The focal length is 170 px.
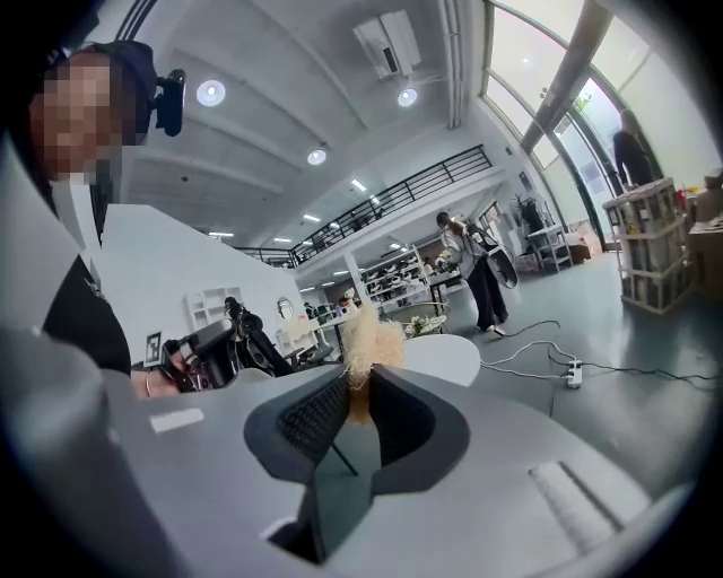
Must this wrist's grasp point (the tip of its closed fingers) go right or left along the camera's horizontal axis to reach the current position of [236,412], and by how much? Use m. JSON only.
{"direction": "left", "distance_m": 0.040}

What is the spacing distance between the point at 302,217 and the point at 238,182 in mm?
2238

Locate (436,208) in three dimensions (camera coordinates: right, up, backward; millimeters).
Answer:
(1942, 1859, -3917)

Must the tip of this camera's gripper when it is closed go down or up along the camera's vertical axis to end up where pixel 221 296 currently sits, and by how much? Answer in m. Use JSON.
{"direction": "down", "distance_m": 0.213}

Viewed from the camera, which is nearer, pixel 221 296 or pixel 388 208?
pixel 221 296

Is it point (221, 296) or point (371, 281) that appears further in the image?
point (371, 281)

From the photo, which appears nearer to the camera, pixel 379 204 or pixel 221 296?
pixel 221 296

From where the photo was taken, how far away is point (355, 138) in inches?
152.22

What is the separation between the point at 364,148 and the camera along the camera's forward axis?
3925 mm

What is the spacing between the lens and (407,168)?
4.051 meters

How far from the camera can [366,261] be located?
18.382ft

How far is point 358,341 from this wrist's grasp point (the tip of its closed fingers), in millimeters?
16

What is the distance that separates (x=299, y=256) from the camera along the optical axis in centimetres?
620.6

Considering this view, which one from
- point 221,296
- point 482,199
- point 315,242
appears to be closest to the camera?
point 221,296

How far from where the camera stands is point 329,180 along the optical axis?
14.637 feet

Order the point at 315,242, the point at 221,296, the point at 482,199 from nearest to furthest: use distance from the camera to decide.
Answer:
1. the point at 221,296
2. the point at 482,199
3. the point at 315,242

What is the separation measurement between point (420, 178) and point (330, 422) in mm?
5064

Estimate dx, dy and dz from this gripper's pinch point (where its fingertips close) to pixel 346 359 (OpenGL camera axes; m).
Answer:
(-0.002, 0.000, -0.003)

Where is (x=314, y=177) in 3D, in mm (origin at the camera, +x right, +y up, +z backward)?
(-1322, 3055, -4489)

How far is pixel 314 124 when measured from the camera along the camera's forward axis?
319.9cm

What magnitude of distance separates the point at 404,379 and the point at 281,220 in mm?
6306

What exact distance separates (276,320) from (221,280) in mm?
1365

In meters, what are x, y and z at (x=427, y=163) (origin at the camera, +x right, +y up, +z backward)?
(1.794, 3.142, -3.820)

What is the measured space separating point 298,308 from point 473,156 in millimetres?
6011

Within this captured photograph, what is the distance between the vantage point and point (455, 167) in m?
3.560

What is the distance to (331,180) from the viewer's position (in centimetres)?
445.3

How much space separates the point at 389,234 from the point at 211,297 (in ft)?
14.301
